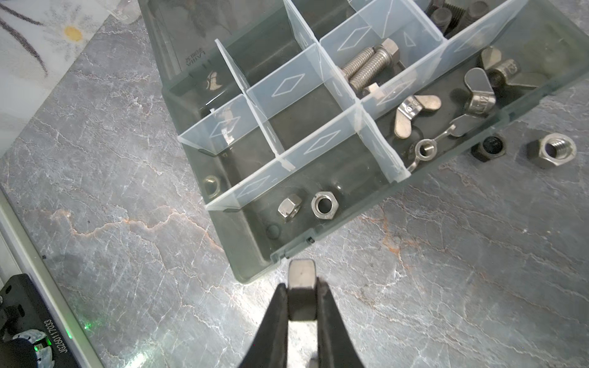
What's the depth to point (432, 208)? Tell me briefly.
Approximately 18.7 cm.
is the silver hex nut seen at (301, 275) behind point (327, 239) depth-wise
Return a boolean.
False
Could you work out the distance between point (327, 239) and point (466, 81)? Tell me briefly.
About 17.9 cm apart.
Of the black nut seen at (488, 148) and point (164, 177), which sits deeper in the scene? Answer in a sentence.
The more distant is point (164, 177).
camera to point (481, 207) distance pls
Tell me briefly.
About 17.9 cm.
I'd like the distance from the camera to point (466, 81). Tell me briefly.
18.2 cm.
